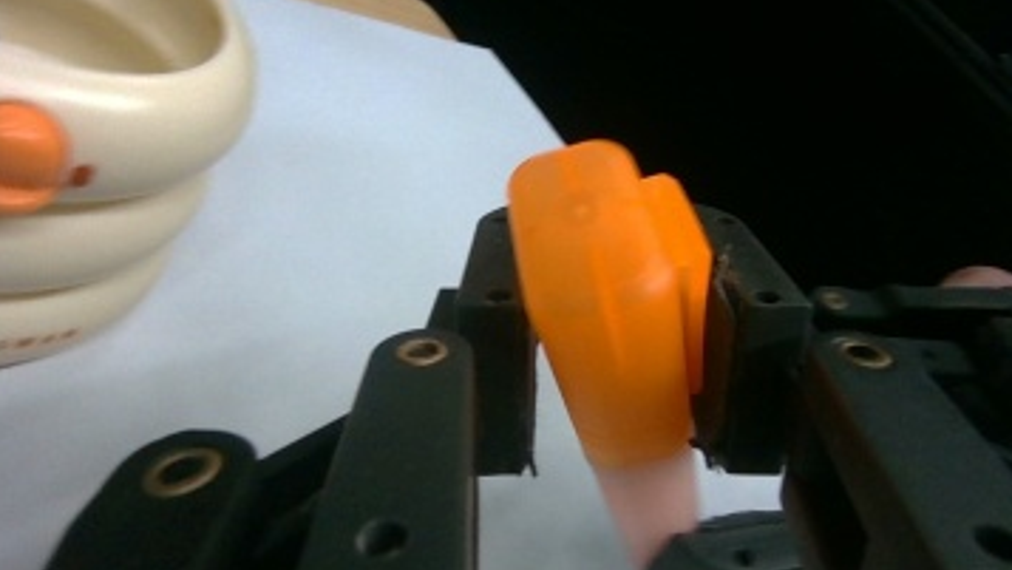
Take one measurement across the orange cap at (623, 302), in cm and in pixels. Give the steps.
Real size: about 2.4 cm
Edges: (532, 320), (707, 287)
Size in pixels = sqrt((707 - 532)^2 + (320 - 287)^2) = 178 px
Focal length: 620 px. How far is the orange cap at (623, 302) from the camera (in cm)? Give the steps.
Depth = focal length * real size / size in pixels = 620 * 2.4 / 178 = 8.4 cm
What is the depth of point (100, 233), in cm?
14.5
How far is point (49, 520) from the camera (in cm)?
15.3
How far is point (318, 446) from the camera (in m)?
0.07
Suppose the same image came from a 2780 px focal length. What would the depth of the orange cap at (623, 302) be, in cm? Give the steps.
Depth = focal length * real size / size in pixels = 2780 * 2.4 / 178 = 37.5 cm
